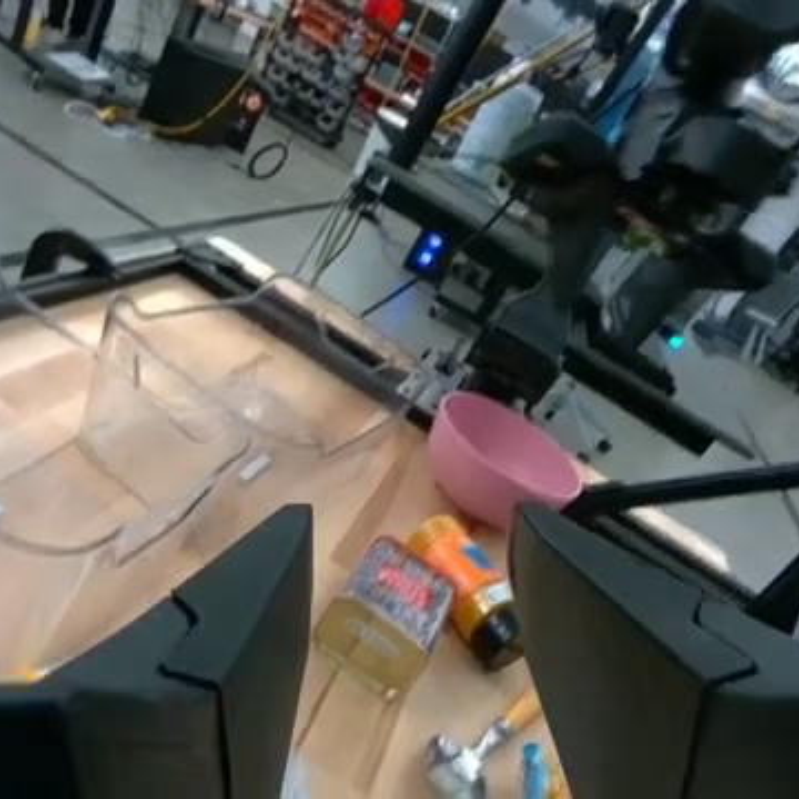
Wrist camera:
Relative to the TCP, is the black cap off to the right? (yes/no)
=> Yes.
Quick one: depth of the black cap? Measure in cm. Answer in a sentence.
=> I'd say 48.8 centimeters.
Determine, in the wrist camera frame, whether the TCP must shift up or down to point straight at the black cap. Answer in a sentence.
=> It's down.
